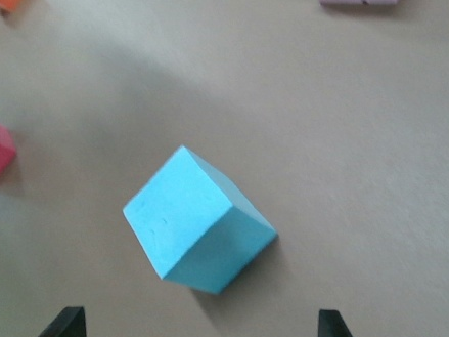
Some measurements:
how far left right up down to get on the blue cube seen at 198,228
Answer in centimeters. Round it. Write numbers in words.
one centimetre to the left and two centimetres up
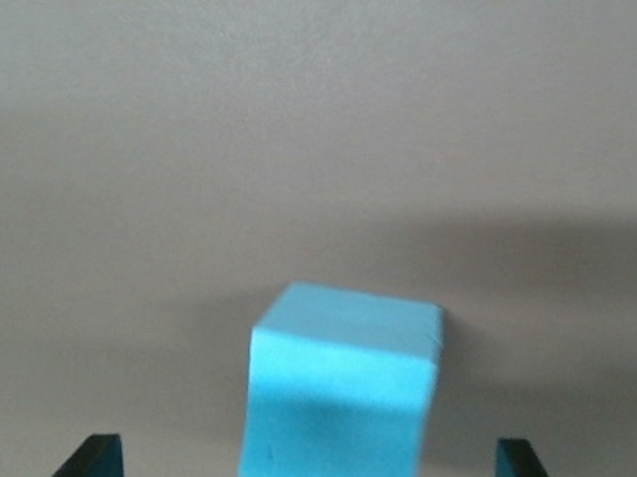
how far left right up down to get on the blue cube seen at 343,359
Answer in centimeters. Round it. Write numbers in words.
one centimetre to the right and one centimetre up
